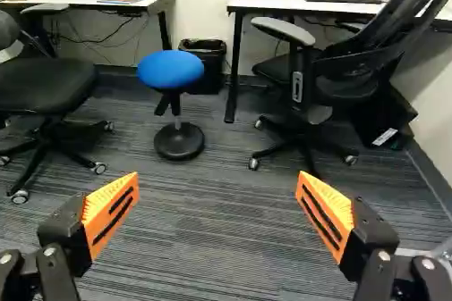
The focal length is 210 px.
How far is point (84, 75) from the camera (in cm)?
103.2
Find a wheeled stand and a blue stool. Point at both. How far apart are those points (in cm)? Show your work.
Wheeled stand: at (55, 134), depth ≈ 128.3 cm
Blue stool: at (169, 71), depth ≈ 94.8 cm
Gap across the image ≈ 81.1 cm
Depth gap = 128.3 − 94.8 = 33.5 cm
Straight-line distance = √(gap across the image² + depth gap²) = √(81.1² + 33.5²) = 87.7 cm
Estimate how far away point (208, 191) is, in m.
1.156
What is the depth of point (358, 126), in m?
1.539
